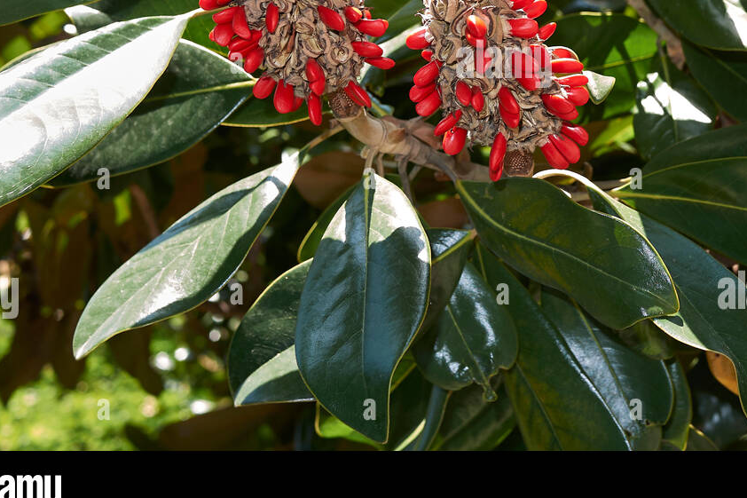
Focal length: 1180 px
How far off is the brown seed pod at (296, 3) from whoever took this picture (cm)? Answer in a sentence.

The estimated depth of the brown seed pod at (296, 3) from the camera is 44.2 cm.

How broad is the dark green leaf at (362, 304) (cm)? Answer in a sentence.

Width-wise, the dark green leaf at (362, 304) comes in at 4.8 cm.

